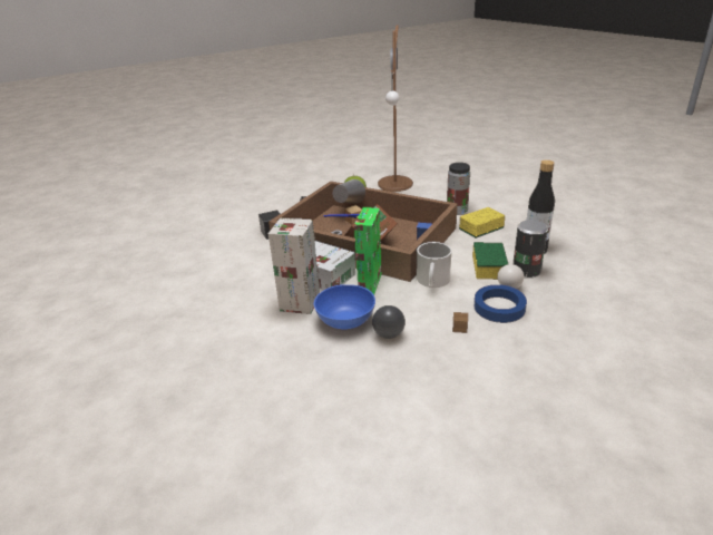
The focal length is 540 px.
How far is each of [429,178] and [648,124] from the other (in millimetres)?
1070

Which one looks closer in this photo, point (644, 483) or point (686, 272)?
point (644, 483)

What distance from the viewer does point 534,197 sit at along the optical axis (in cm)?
126.2

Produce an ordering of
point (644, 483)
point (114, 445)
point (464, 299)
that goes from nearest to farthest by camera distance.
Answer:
point (644, 483), point (114, 445), point (464, 299)

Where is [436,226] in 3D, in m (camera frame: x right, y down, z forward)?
(0.196, -0.100, 1.317)

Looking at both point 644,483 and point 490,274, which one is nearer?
point 644,483

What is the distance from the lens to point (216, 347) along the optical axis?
42.32 inches

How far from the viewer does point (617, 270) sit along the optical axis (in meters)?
1.249

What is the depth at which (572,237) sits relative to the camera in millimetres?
1391

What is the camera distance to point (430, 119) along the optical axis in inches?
92.96

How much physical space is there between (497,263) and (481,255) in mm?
47

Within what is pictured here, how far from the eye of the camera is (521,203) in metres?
1.585

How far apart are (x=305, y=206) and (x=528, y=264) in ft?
2.042

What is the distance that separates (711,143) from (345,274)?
1.575 meters

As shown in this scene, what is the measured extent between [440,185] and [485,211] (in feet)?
0.982

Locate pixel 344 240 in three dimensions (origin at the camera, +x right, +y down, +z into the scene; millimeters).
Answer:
(-28, -65, 1285)

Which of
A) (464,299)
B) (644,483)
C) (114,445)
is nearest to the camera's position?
(644,483)

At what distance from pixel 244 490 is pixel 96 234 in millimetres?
1032

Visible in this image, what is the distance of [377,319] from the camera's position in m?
1.042

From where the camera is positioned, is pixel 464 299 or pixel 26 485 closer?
pixel 26 485

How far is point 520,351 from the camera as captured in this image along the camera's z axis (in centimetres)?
102.0

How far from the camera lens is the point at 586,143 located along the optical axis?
2.011 metres

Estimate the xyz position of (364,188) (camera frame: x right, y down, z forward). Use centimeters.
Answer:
(2.4, -22.5, 153.6)
